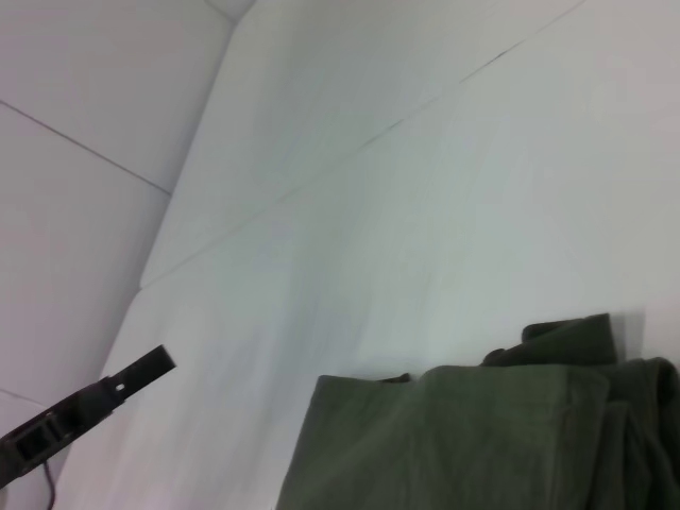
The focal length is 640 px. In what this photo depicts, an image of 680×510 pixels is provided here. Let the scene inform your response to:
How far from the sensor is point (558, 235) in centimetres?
34.3

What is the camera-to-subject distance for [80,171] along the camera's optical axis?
1087mm

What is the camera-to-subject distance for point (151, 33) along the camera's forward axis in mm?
1222

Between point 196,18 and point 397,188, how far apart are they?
3.140 feet

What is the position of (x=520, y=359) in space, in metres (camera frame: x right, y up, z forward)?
(0.083, -0.048, 0.308)

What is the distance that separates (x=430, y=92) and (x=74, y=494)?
66.5 cm

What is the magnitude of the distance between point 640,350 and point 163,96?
3.613 ft

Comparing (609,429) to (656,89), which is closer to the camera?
(609,429)

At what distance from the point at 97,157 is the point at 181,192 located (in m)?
0.172

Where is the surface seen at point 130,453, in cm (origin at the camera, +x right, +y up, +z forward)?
(-23.9, -21.5, 71.9)

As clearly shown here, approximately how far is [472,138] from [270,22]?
2.421 ft

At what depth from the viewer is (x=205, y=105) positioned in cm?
120.6

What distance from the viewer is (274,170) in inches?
29.42

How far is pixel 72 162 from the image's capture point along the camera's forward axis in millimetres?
1083

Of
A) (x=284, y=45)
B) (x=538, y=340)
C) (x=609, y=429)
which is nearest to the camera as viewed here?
(x=609, y=429)

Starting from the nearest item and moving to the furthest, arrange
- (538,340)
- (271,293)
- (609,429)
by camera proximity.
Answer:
(609,429) < (538,340) < (271,293)

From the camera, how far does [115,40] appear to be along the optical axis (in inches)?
46.19

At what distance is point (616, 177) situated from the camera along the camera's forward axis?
1.082ft

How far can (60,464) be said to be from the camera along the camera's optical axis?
3.120 ft

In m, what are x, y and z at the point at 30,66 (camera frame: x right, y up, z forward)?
(-0.519, 0.317, 1.070)

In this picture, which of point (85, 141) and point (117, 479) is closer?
point (117, 479)

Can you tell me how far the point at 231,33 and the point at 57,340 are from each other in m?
0.700

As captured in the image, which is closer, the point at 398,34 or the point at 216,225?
the point at 398,34
